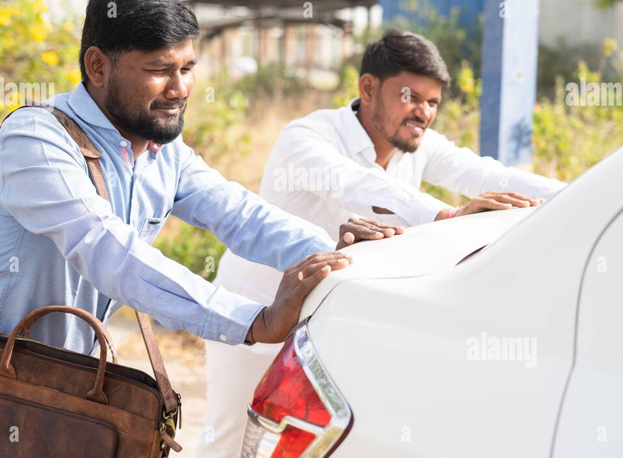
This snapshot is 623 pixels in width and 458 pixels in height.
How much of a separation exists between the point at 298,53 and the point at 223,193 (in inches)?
1098

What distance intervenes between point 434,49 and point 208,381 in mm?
1528

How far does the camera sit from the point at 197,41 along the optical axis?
2542mm

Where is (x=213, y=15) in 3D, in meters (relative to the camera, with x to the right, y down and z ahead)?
(-3.09, -6.70, 26.68)

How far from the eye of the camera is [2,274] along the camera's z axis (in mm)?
2161

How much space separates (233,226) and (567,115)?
741 cm

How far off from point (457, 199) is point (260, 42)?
836 inches

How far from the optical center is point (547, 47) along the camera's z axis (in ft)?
66.0

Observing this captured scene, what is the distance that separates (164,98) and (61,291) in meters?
0.58

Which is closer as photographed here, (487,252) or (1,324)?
(487,252)

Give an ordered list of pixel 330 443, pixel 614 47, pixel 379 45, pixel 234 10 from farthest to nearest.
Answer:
pixel 234 10 > pixel 614 47 > pixel 379 45 > pixel 330 443

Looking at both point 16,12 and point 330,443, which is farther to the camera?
point 16,12

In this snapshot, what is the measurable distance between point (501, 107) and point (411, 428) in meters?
3.66

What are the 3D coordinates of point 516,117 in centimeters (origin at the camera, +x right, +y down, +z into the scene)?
(119, -65, 498)

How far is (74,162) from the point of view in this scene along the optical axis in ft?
6.86

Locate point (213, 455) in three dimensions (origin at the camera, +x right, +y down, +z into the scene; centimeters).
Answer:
(-35, 82, 310)

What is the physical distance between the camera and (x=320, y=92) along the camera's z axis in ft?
68.0

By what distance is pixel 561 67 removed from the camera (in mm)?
19692

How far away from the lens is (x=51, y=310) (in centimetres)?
198

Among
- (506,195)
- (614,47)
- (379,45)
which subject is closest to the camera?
(506,195)

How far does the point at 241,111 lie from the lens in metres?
7.19

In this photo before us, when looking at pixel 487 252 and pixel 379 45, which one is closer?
pixel 487 252

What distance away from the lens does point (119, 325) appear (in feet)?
19.0
